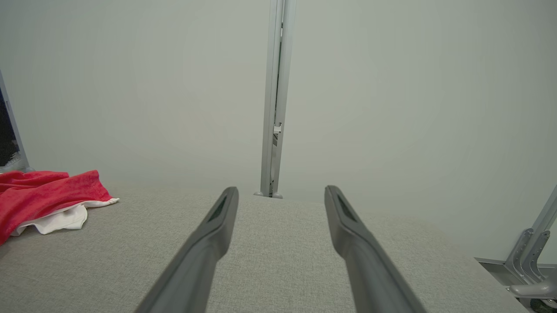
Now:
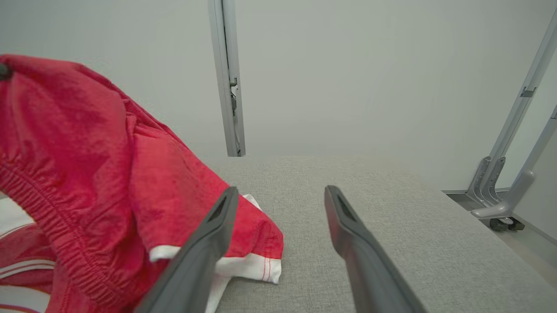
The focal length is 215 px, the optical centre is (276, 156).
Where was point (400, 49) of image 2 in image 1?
[442, 111]
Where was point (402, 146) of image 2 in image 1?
[438, 206]
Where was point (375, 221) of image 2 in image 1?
[419, 296]
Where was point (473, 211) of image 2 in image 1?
[512, 287]
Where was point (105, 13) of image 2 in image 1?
[176, 53]
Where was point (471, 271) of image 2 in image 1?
out of view
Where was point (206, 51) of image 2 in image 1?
[257, 94]
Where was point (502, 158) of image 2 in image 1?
[546, 232]
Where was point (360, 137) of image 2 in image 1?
[395, 191]
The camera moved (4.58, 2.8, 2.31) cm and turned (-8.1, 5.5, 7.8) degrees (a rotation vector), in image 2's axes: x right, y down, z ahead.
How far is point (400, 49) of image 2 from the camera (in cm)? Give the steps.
Match in image 1: (442, 111)
Lens distortion: small
With the camera's turn undone = (442, 111) rotated by (8.1, -5.5, -7.8) degrees = (409, 62)
Parallax in y = 62 − 49 = 13 px
Pixels from centre = 62 − 156 = -94 px
Depth = (focal length × move down − pixels from centre × move ahead) / parallax = (215 × 2.8 − (-94) × 2.31) / 13 = (602 − (-217.14)) / 13 = 819.14 / 13 = 63.0 cm
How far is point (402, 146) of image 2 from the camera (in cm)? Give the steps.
Match in image 1: (438, 206)
Lens distortion: small
With the camera's turn undone = (438, 206) rotated by (8.1, -5.5, -7.8) degrees = (408, 154)
Parallax in y = 154 − 146 = 8 px, too small to triangulate
Depth ≈ 77.7 cm
